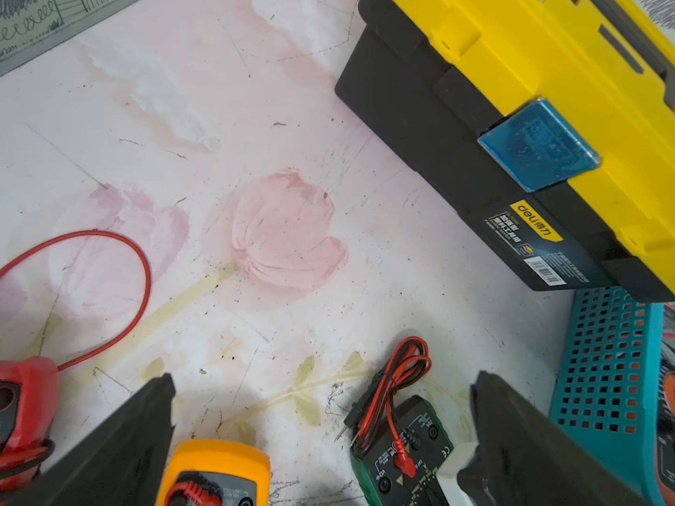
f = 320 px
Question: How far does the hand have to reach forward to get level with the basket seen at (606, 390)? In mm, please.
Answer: About 129 mm, forward only.

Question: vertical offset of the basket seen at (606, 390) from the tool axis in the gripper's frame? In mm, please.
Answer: The gripper's vertical error to the basket seen at (606, 390), expressed in its own frame, is 178 mm down.

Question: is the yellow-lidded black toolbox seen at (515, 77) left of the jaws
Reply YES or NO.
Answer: NO

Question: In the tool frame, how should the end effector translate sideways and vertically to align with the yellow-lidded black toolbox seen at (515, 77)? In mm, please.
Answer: The gripper should go 134 mm to the right and 68 mm up.

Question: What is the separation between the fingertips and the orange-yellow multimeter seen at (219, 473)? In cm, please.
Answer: 14.9 cm, roughly.

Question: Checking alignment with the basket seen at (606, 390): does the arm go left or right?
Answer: My answer: right.

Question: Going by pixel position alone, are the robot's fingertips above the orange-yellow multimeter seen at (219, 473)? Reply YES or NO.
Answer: YES.

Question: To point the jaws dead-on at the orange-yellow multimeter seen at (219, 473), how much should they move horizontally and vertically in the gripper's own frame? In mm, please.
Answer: The sideways and vertical offset from the gripper's axis to the orange-yellow multimeter seen at (219, 473) is 64 mm to the left and 128 mm down.

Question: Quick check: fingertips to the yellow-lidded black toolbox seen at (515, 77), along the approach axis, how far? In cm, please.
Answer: Roughly 17.8 cm.

